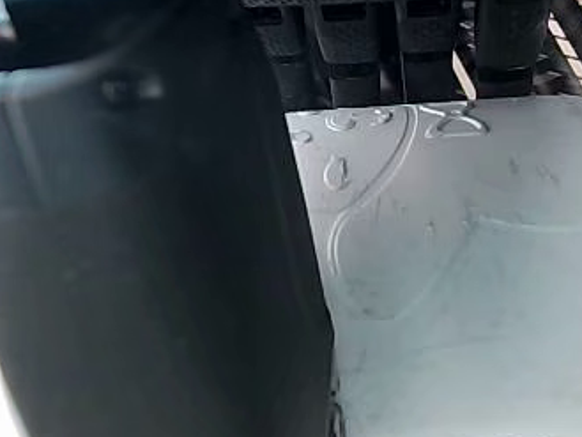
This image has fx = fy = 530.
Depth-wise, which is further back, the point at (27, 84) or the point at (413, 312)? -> the point at (413, 312)
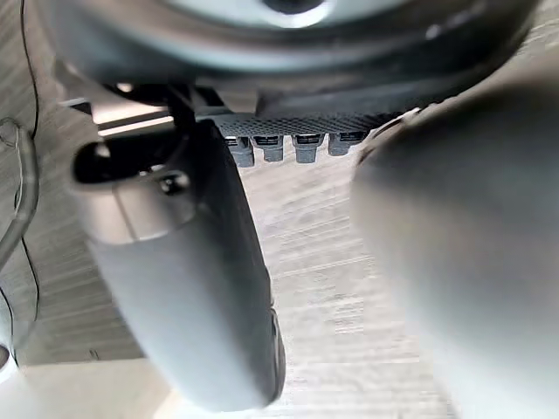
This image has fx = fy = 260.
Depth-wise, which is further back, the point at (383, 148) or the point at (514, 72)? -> the point at (383, 148)
